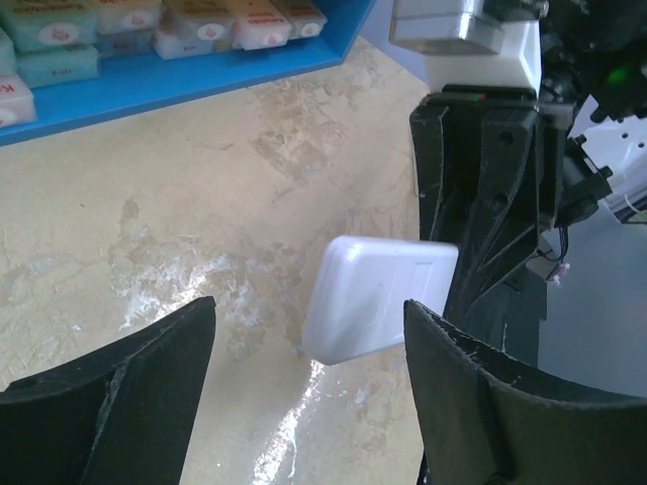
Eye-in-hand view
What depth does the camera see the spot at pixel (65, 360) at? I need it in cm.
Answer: Around 26.6 cm
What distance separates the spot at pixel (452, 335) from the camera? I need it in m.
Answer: Around 0.108 m
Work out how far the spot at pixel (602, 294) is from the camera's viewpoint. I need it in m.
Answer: Around 0.583 m
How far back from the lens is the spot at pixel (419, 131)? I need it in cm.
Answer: Around 21.8 cm
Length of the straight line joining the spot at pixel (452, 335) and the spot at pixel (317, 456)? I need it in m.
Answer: Around 0.245 m
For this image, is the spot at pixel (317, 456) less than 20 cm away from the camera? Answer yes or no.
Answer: No
